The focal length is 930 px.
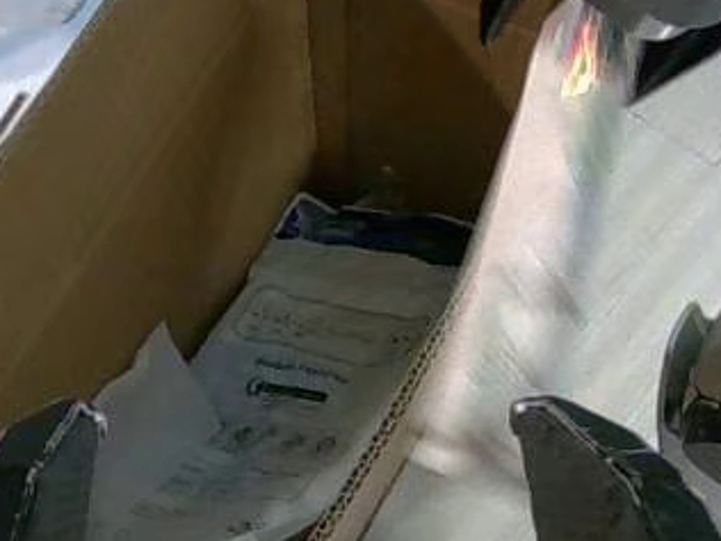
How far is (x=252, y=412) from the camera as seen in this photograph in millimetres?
629

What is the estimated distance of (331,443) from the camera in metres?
0.582

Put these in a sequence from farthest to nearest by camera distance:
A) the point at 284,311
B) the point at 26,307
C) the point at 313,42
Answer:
the point at 284,311, the point at 313,42, the point at 26,307

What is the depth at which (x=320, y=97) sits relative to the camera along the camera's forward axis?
644mm

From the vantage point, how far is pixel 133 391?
0.561 meters

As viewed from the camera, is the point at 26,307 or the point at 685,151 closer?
the point at 26,307

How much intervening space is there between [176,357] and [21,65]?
0.467 m

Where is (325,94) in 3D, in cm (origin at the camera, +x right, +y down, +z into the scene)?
(-2.5, -11.8, 63.8)

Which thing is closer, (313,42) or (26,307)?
(26,307)

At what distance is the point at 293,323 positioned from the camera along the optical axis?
0.678 meters

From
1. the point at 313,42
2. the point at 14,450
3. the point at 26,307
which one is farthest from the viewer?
the point at 313,42

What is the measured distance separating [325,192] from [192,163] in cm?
23.6

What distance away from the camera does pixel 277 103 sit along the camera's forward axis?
599 mm

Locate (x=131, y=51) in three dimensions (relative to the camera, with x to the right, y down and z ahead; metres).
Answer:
(-0.107, -0.103, 0.431)

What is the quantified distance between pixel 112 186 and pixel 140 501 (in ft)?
0.721

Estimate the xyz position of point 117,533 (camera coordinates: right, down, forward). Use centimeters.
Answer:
(-14.9, 16.2, 55.1)

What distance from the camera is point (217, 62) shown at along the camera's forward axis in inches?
19.69

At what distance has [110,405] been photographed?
0.546 meters

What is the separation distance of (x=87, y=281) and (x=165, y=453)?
160mm

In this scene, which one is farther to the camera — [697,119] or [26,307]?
[697,119]

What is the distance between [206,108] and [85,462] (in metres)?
0.432

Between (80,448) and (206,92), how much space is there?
42.7 centimetres

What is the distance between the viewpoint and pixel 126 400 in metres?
0.556
